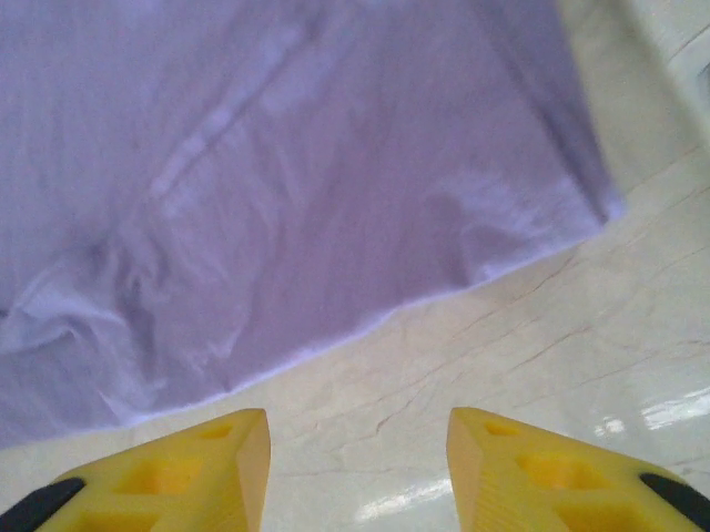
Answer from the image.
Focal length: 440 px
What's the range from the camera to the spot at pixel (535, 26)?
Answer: around 6.5 inches
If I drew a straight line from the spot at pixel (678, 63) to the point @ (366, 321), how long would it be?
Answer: around 6.1 inches
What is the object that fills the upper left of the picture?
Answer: It is a piece of fabric.
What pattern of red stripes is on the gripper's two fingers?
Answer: No red stripes; they're plain yellow with black parts.
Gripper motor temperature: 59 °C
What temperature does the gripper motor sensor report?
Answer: The gripper motor sensor reports 59 °C.
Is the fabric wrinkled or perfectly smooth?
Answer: Wrinkled.
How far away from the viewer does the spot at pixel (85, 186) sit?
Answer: around 10.4 inches
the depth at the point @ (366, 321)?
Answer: around 8.5 inches
